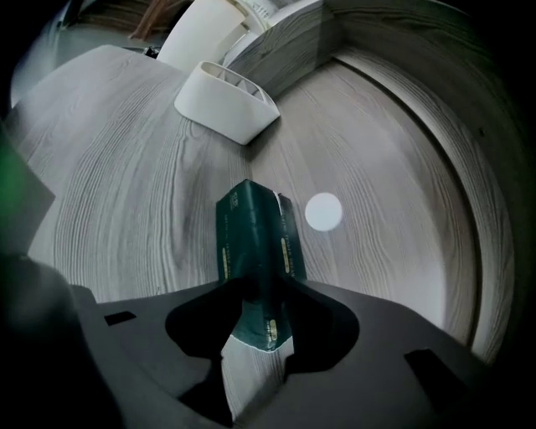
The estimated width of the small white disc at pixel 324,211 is 0.048 m.
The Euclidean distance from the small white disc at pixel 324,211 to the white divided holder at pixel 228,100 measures 0.225 m.
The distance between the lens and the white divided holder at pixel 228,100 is 0.160 m.
